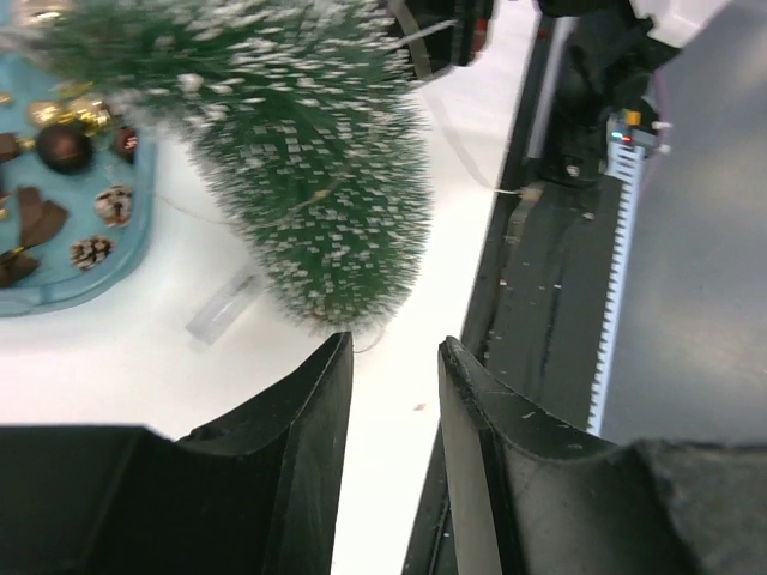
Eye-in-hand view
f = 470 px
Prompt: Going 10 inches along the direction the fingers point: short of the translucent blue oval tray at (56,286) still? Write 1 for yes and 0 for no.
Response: 0

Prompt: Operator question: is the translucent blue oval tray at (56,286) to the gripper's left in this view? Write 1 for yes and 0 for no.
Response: 1

